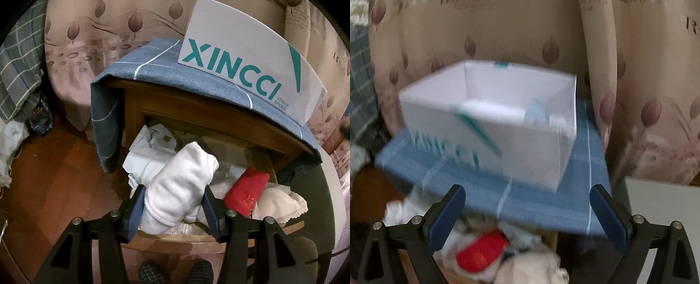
Q1. Camera distance of the box located at (x=502, y=130)? Answer in cm. Answer in a sentence.
A1. The photo places the box located at (x=502, y=130) at a depth of 17.5 centimetres.

Q2. Of the blue roll located at (x=536, y=112) and the spot at pixel (x=493, y=74), which one is farther from the camera? Answer in a sentence.
A2. Of the spot at pixel (x=493, y=74) and the blue roll located at (x=536, y=112), the one with the larger depth is the spot at pixel (x=493, y=74).

Q3. Along the viewing direction, how far away is the spot at pixel (x=399, y=187)? Answer in cm. Answer in a sentence.
A3. The scene depth at the spot at pixel (x=399, y=187) is 34.0 centimetres.

Q4. Which is at a greater distance from the camera, the spot at pixel (x=431, y=232) or the spot at pixel (x=483, y=273)? Answer in a sentence.
A4. Between the spot at pixel (x=483, y=273) and the spot at pixel (x=431, y=232), the one that lies farther from the camera is the spot at pixel (x=483, y=273).

Q5. How far back is the spot at pixel (x=430, y=25) relative to the spot at pixel (x=443, y=94), as seen by the camera? Answer in cm. Answer in a sentence.
A5. In this image, the spot at pixel (x=430, y=25) is behind the spot at pixel (x=443, y=94) by roughly 6.5 centimetres.

Q6. How far is the spot at pixel (x=531, y=57) from where the picture was taken? Answer in cm. Answer in a sentence.
A6. The distance from the camera to the spot at pixel (x=531, y=57) is 45.4 centimetres.

